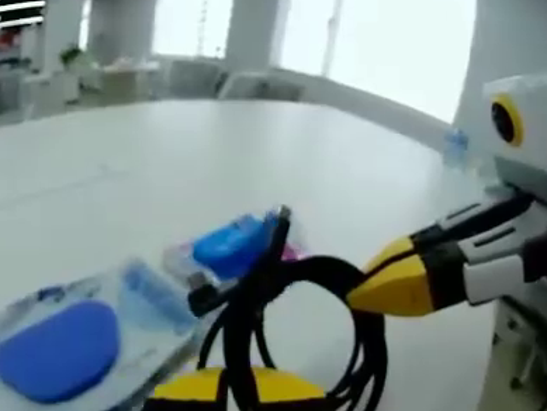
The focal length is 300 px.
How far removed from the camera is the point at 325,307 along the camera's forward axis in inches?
10.70

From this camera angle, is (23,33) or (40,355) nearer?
(40,355)

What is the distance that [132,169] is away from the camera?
0.460 meters

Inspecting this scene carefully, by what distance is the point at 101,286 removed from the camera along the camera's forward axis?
0.723 ft

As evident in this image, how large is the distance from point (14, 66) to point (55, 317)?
5.727m

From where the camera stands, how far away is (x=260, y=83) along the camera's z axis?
5.053 ft

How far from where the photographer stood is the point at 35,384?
0.396ft

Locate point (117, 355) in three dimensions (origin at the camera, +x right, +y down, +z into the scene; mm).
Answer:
(-109, 105, 170)

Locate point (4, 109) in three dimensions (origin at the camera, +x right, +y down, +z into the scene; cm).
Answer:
(-172.4, -72.8, 130.2)

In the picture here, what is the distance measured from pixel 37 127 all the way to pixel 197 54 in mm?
3129

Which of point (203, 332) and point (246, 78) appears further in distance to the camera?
point (246, 78)

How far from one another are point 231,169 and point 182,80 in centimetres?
210.3

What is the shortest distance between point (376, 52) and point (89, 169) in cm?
232.0

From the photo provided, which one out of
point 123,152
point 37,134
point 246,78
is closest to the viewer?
point 123,152

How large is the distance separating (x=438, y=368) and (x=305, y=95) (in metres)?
2.618

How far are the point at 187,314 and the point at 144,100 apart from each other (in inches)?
120.66

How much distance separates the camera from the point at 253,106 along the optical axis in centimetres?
127.4

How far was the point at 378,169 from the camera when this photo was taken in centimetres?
77.0

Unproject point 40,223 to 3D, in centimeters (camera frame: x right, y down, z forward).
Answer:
(-28.2, 1.3, 28.2)

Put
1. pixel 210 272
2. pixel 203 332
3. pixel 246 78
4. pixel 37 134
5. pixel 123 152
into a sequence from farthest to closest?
1. pixel 246 78
2. pixel 37 134
3. pixel 123 152
4. pixel 210 272
5. pixel 203 332

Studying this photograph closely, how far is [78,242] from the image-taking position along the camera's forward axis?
0.889 feet

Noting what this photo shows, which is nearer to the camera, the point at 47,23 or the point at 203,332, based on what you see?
the point at 203,332

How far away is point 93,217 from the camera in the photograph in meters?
0.317
